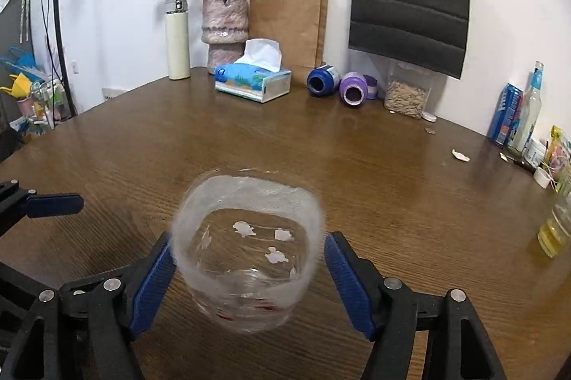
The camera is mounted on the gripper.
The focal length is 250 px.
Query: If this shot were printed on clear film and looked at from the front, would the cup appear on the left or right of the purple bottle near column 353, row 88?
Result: left
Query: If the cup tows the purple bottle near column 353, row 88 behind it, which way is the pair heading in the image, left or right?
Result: left
